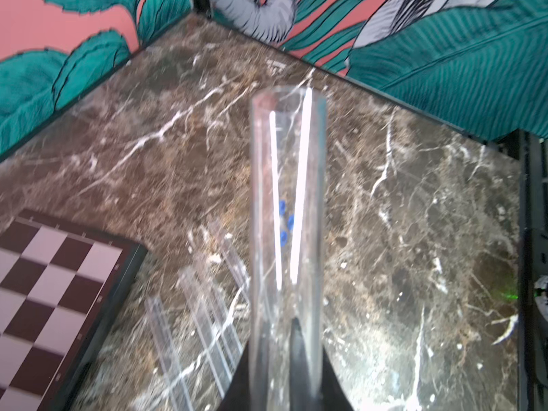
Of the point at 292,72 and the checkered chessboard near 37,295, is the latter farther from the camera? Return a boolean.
false

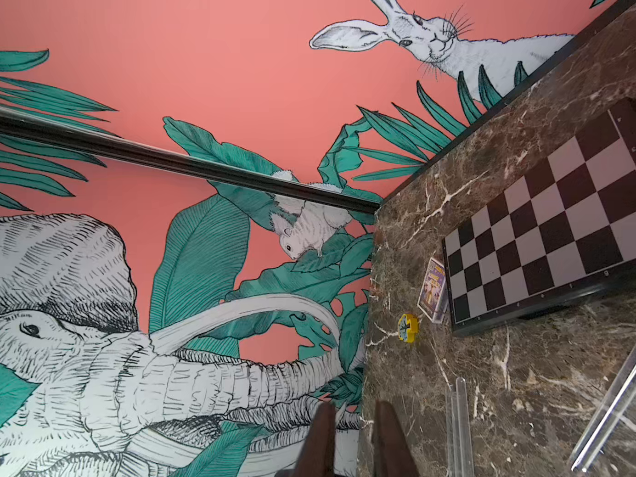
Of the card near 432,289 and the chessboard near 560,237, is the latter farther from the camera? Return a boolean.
false

